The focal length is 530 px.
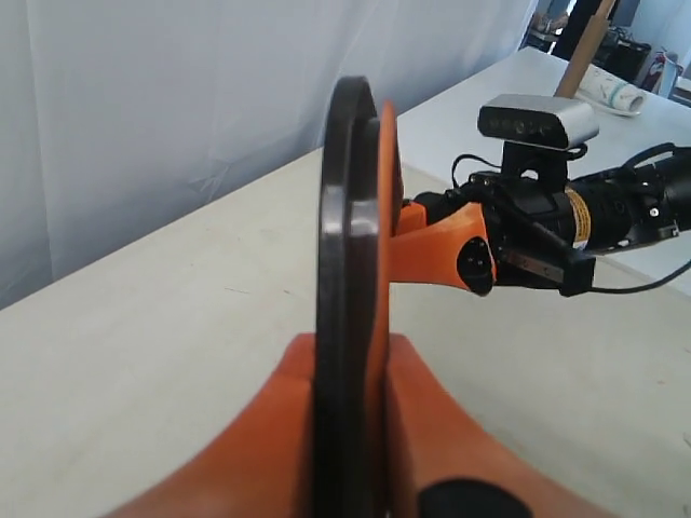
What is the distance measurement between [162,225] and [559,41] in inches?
147.99

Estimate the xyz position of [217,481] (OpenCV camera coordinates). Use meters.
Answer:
(-0.015, 0.030, 0.065)

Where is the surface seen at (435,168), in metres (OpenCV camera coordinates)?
(0.178, -0.129, 1.035)

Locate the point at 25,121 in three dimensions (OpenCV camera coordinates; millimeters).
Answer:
(-305, -109, 513)

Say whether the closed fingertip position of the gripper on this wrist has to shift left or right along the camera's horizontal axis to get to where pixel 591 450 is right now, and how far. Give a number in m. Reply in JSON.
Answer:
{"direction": "right", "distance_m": 0.256}

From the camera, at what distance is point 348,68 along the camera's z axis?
1.024 meters

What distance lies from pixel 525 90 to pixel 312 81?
39.27 inches

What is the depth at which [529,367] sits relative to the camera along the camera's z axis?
25.14 inches

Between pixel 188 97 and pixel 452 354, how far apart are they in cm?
45.9

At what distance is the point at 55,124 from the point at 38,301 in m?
0.180

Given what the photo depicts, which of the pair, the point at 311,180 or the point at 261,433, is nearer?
the point at 261,433

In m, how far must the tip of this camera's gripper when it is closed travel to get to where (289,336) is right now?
0.475

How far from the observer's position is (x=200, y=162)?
0.769m

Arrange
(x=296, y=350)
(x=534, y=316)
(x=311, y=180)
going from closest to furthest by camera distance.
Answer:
(x=296, y=350)
(x=534, y=316)
(x=311, y=180)

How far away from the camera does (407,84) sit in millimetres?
1342

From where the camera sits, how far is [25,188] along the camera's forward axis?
0.550 meters

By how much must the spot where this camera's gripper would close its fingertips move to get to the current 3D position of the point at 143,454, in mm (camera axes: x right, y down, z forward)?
(-166, 148, 318)

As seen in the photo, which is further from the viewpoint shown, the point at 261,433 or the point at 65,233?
the point at 65,233

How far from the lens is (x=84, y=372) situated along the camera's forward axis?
487mm

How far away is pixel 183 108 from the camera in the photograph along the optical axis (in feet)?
2.253

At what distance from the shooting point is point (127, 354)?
51.5 centimetres

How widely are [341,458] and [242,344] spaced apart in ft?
1.590

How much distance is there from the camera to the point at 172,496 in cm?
6.1

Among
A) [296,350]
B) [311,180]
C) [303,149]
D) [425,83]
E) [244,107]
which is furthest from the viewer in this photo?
[425,83]

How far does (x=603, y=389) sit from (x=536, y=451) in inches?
6.15

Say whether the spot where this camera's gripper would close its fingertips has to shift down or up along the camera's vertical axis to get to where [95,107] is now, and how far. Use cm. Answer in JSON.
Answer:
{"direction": "up", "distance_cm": 16.8}

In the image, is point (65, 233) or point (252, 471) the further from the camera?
point (65, 233)
